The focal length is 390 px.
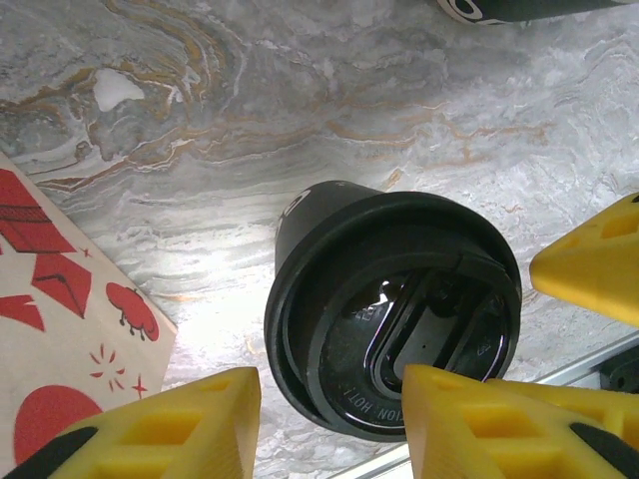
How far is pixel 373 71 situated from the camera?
208 millimetres

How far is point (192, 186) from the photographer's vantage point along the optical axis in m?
0.207

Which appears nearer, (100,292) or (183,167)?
(100,292)

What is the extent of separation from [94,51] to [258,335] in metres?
0.173

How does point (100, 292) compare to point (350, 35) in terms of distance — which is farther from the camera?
point (350, 35)

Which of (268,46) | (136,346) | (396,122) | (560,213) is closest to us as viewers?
(136,346)

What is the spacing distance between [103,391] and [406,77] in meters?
0.201

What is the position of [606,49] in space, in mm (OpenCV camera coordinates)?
(170, -115, 233)

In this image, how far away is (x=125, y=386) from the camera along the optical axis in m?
0.141

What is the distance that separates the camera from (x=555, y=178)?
254mm

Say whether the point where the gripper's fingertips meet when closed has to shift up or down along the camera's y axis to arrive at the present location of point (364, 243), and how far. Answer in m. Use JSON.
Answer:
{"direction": "up", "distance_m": 0.034}

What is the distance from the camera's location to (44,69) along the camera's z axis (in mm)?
177

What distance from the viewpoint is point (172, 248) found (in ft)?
0.704

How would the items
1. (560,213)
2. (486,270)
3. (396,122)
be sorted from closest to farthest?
(486,270) → (396,122) → (560,213)

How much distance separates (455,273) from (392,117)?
0.135m

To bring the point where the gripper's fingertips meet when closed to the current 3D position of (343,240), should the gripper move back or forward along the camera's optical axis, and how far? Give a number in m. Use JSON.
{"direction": "forward", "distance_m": 0.022}

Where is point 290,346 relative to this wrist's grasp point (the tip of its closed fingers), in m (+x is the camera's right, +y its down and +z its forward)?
(-0.012, -0.003, 0.026)

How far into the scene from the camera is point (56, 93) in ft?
0.593

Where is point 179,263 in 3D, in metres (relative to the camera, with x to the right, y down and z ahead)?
(-0.081, 0.013, 0.218)

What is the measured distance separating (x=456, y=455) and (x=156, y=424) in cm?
5.2

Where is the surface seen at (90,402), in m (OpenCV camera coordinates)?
(-0.072, 0.050, 0.120)

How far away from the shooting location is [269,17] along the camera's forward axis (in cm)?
19.0

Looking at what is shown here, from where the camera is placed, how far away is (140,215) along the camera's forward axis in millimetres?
206

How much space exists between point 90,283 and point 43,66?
102mm

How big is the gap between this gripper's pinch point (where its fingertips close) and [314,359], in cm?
1.7

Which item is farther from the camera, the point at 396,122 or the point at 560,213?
the point at 560,213

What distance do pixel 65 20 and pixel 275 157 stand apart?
0.111 meters
